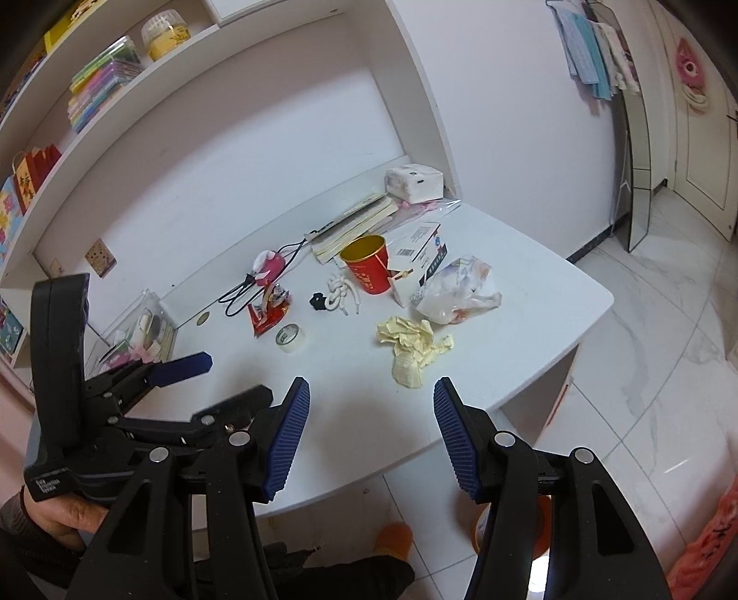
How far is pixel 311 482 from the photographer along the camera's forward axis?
0.285 m

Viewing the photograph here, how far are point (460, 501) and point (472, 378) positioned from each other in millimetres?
726

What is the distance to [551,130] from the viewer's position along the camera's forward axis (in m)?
0.732

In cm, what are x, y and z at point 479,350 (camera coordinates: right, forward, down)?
(13.5, 32.7, 4.6)

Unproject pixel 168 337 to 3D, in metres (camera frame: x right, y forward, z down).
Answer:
(-0.547, 0.639, 0.069)

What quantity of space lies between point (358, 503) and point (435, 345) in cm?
83.8

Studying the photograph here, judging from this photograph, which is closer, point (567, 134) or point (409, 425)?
point (409, 425)

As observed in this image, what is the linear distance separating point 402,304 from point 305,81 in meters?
0.554

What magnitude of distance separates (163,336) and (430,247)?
693 millimetres

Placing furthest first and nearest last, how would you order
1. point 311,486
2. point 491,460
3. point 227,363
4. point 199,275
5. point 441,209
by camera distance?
point 199,275 > point 441,209 > point 227,363 > point 311,486 > point 491,460

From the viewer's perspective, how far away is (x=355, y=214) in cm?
62.2

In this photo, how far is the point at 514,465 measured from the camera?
6.3cm

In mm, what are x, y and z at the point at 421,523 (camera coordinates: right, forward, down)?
(174, 742, 695)

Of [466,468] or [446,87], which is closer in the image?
[466,468]

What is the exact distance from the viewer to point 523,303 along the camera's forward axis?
0.346m

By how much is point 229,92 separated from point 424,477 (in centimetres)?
124.5

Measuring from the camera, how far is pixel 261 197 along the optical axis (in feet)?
2.015

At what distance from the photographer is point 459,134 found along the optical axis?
0.672m

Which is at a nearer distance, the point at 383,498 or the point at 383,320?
the point at 383,320

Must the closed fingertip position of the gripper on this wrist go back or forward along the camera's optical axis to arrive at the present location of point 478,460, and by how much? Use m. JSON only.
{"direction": "back", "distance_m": 0.060}

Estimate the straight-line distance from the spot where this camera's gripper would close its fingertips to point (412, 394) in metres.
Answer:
0.209

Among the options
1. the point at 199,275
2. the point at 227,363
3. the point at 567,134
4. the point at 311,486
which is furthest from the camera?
the point at 567,134

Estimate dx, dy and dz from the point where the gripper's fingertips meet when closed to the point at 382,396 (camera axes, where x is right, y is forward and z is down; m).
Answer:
(0.015, 0.207, 0.066)

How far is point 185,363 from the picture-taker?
0.633ft

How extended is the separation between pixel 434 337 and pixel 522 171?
0.823m

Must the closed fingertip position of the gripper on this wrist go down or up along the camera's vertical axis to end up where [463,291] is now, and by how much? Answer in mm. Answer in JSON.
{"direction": "up", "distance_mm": 62}

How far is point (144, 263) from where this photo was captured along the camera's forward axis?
576 mm
